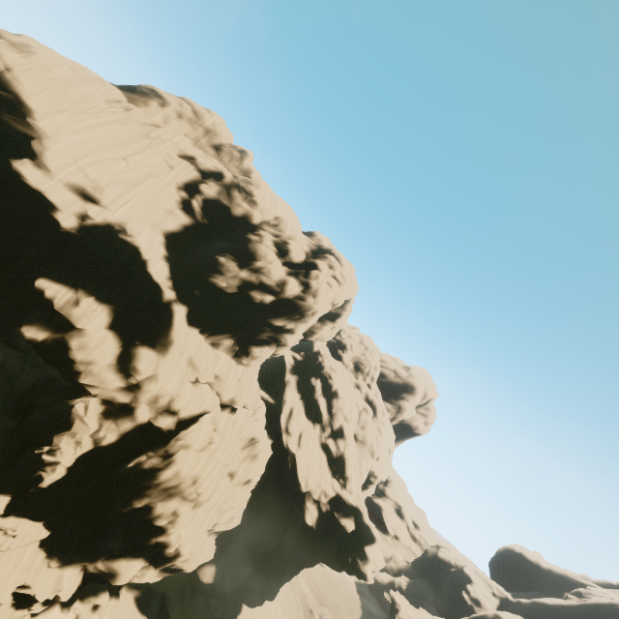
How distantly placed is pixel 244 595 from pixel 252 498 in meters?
11.5

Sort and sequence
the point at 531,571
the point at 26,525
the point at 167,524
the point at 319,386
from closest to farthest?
the point at 26,525 < the point at 167,524 < the point at 319,386 < the point at 531,571

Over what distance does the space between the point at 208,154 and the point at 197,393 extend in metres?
27.9

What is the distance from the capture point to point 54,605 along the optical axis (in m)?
21.9

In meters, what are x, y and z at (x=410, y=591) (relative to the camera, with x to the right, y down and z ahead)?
(21.08, 58.81, 64.56)

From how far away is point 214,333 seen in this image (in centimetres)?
2827

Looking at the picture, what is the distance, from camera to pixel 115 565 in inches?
901

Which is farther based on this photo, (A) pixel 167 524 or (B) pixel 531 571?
(B) pixel 531 571

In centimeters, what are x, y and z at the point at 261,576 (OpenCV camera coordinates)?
(-553, 3089, 3575)

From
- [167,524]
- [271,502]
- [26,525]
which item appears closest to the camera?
[26,525]

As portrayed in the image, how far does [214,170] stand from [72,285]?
1874cm

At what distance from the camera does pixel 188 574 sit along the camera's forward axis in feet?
105

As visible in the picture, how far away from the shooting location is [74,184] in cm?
2373

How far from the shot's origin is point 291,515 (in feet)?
128

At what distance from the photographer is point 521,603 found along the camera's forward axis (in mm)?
62094

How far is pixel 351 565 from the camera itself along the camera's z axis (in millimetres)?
37344

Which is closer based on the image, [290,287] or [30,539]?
[30,539]

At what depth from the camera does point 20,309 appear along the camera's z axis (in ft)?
72.7

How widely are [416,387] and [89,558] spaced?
6488 centimetres

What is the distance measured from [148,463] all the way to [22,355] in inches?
483

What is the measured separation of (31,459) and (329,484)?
31.9 m

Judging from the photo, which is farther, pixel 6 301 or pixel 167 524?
pixel 167 524

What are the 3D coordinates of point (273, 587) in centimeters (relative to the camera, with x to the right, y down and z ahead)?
(-424, 3248, 3616)
